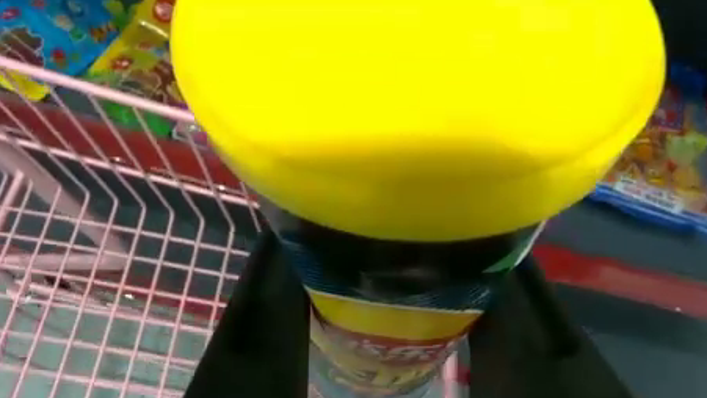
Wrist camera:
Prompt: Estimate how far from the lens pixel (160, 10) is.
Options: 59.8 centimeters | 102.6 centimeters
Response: 59.8 centimeters

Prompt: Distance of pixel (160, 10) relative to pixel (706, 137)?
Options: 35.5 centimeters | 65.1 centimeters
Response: 65.1 centimeters

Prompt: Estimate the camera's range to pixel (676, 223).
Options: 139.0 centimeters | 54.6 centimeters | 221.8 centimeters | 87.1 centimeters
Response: 54.6 centimeters

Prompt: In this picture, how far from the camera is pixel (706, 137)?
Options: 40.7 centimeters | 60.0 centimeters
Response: 60.0 centimeters

